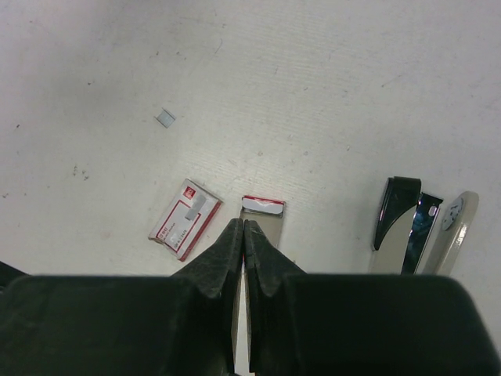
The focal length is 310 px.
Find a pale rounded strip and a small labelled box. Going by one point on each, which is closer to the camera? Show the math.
Pale rounded strip: at (458, 223), depth ~ 22.5 cm
Small labelled box: at (185, 219), depth ~ 28.4 cm
Compare the depths: 22.5 < 28.4
Closer to the camera: pale rounded strip
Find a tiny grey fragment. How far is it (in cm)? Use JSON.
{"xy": [164, 117], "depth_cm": 31.8}
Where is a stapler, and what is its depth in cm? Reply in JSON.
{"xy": [415, 227], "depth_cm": 23.7}
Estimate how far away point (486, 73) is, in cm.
27.0
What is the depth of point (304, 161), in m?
0.285
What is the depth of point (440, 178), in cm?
26.3
